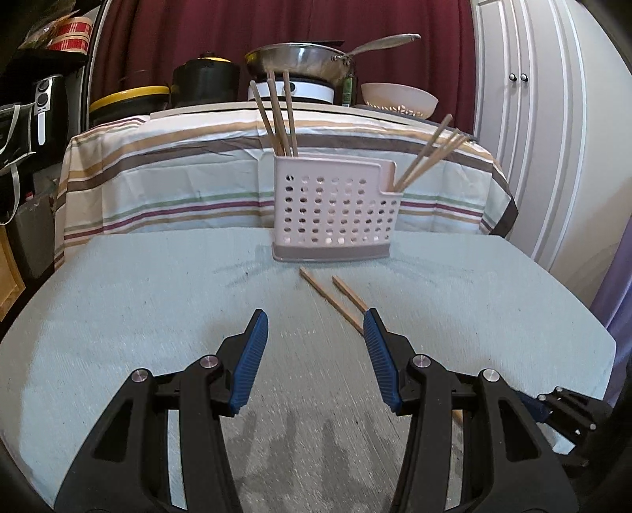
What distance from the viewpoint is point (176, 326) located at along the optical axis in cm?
21.2

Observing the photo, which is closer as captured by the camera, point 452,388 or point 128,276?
point 452,388

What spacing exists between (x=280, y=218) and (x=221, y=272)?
106 mm

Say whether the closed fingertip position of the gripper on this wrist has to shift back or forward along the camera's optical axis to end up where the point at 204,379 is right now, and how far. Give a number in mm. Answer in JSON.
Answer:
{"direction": "back", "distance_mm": 65}

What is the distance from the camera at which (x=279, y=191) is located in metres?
0.300

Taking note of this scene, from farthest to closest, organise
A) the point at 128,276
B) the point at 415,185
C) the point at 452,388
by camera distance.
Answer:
the point at 415,185 → the point at 128,276 → the point at 452,388

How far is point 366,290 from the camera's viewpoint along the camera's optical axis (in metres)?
0.295

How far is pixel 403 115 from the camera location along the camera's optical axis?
1.764 ft

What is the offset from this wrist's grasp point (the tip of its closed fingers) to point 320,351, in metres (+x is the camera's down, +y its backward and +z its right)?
(0.052, -0.079, 0.004)

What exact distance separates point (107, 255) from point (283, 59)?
0.585 metres

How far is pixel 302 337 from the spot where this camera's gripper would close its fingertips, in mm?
102

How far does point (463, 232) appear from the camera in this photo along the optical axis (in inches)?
22.82

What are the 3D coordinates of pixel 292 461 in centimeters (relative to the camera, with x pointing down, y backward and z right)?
(13.7, -11.8, -1.6)

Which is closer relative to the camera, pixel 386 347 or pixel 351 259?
pixel 386 347

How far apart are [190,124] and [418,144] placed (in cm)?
51.2

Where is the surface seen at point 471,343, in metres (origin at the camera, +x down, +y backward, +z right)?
(0.097, -0.216, 0.171)

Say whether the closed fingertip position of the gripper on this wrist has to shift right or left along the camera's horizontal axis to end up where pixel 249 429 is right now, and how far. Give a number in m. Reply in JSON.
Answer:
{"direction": "left", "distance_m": 0.048}

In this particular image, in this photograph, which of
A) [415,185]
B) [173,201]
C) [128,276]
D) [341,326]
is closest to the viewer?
[341,326]

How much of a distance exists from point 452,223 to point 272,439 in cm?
63.6

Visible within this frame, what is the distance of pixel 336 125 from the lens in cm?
46.1

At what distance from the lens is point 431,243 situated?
1.427ft

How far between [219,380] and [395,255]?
14.01 inches

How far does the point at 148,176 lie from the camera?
17.27 inches

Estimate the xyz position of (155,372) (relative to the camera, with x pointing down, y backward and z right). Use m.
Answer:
(0.102, -0.160, -0.140)

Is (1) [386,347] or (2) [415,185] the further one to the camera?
(2) [415,185]

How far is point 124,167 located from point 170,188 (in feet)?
0.459

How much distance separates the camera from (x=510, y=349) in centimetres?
20.1
